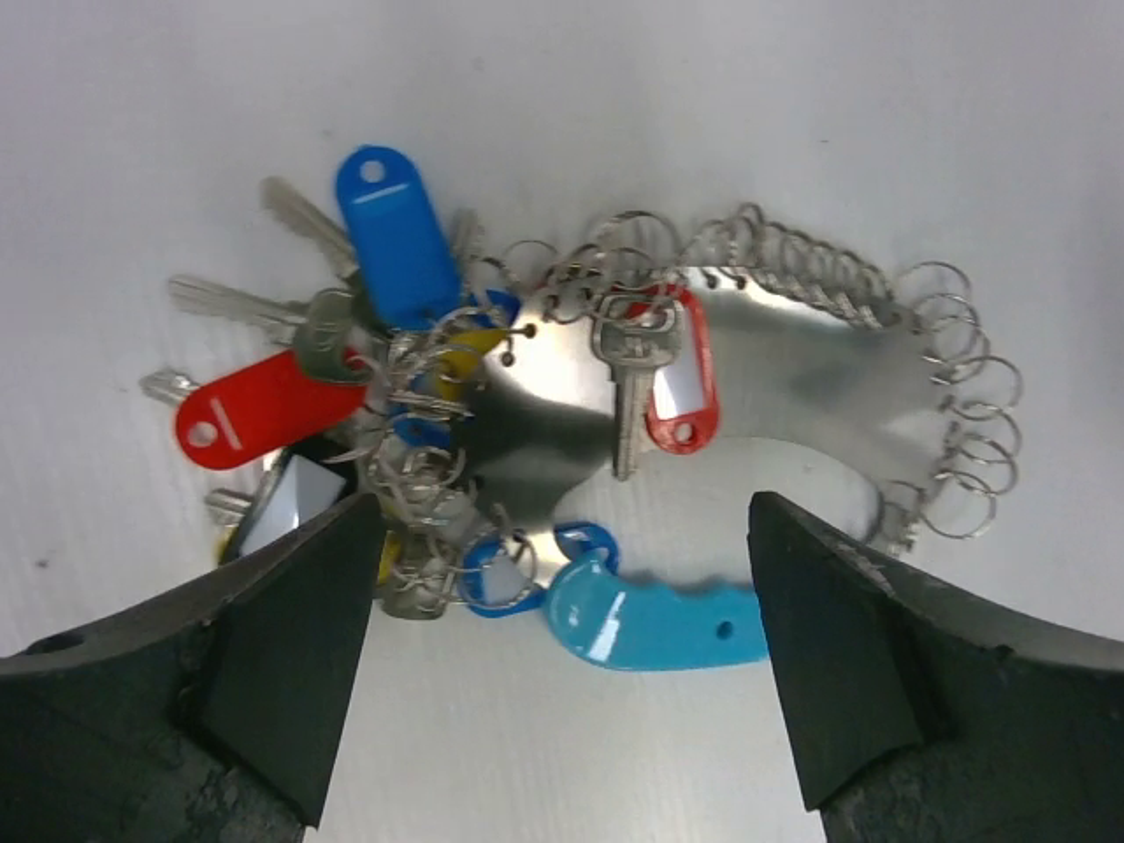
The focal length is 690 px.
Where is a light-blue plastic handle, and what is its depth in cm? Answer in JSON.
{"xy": [619, 624], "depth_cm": 20.1}
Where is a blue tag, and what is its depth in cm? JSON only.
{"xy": [411, 280], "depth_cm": 17.4}
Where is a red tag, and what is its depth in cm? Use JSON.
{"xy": [264, 408], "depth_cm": 17.1}
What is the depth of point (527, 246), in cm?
18.8
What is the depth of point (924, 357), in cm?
22.5
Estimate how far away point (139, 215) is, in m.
0.163
